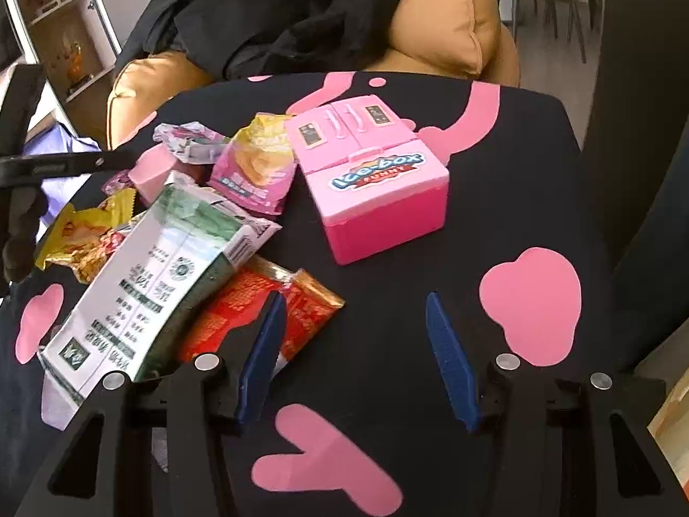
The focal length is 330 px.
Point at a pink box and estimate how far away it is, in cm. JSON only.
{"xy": [377, 185], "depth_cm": 17.0}
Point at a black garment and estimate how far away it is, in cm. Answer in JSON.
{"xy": [300, 6], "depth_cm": 49.9}
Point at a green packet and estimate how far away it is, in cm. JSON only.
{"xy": [193, 238], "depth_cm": 16.7}
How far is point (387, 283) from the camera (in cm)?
18.2
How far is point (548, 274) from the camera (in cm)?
16.8
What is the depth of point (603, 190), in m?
0.48
